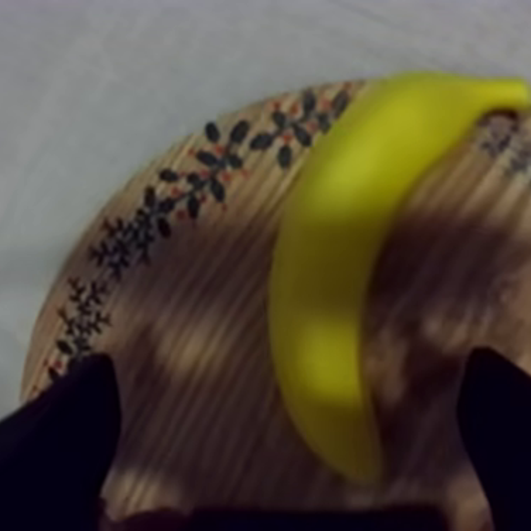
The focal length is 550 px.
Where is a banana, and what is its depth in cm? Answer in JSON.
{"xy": [410, 116], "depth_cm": 17.5}
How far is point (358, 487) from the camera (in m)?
0.205
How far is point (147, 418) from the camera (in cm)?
21.7
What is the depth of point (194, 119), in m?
0.235
